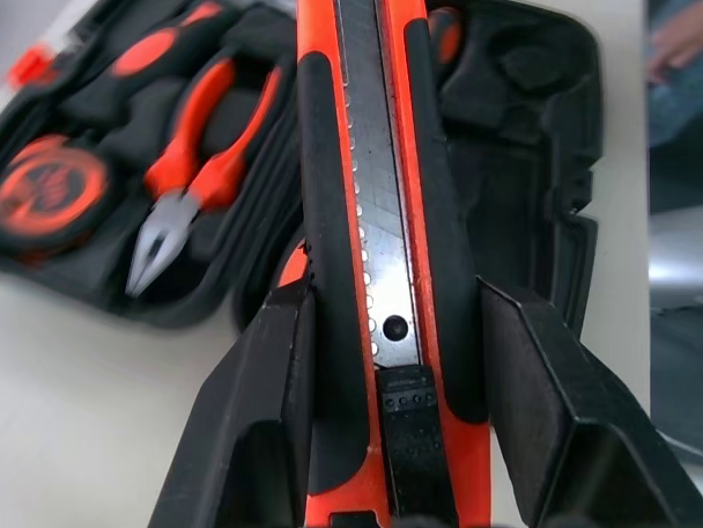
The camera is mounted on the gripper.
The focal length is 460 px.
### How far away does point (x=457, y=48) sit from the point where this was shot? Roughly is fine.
Roughly 270 millimeters.

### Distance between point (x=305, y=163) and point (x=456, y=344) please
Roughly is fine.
Somewhere around 51 millimeters.

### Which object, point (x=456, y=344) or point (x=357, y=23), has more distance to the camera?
That's point (x=357, y=23).

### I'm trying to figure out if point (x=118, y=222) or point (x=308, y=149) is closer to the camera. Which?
point (x=308, y=149)

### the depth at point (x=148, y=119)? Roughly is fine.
Approximately 237 millimeters.

